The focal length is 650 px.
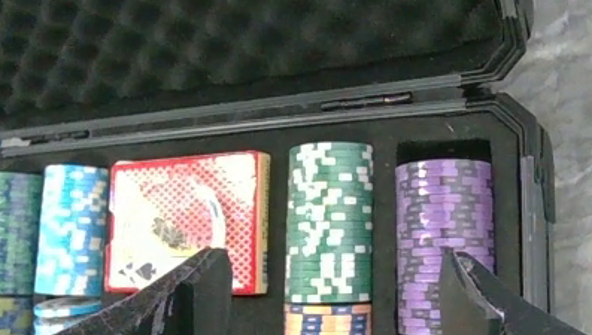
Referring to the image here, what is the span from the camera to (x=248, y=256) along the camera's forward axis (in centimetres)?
29.4

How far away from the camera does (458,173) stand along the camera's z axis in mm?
245

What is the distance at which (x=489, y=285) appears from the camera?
112 mm

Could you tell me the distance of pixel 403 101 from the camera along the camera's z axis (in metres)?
0.28

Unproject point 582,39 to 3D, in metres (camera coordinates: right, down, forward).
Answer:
(0.133, -0.059, 0.289)

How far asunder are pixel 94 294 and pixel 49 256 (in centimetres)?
3.0

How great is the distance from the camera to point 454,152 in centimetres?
26.4

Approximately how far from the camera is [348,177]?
0.27 m

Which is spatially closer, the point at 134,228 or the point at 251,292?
the point at 251,292

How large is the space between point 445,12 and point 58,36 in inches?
8.23

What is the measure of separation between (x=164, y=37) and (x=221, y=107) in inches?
1.84

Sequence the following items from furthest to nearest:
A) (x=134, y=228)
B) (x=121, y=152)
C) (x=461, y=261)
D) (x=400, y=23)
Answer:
(x=121, y=152) → (x=134, y=228) → (x=400, y=23) → (x=461, y=261)

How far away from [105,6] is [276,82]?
0.10 meters

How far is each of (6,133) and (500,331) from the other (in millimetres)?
367

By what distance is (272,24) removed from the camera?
0.30 meters

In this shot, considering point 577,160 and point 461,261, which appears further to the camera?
point 577,160

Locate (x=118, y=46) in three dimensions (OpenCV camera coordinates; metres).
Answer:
(-0.090, -0.062, 0.345)

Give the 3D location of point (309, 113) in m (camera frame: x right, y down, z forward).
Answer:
(0.007, -0.024, 0.298)

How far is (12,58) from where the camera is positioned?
0.38 meters

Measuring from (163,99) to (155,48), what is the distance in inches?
1.03

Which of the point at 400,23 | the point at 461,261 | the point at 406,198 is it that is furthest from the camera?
the point at 400,23

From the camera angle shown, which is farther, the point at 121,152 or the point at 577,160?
the point at 121,152

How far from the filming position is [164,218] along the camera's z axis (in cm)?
31.8
